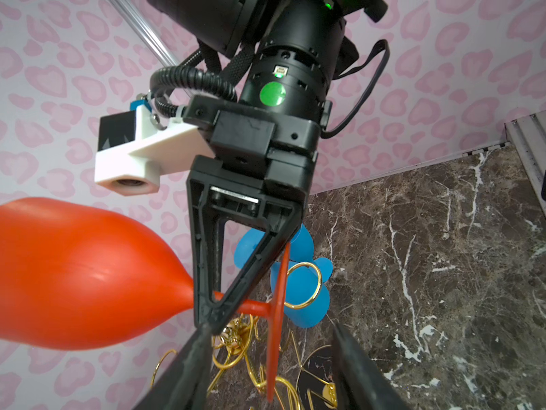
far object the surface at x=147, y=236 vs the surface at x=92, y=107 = The surface at x=92, y=107.
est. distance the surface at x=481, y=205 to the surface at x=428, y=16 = 39 centimeters.
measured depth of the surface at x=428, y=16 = 49 centimeters.
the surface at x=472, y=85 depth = 54 centimeters.
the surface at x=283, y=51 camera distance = 14 centimeters.
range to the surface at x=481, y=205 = 48 centimeters.
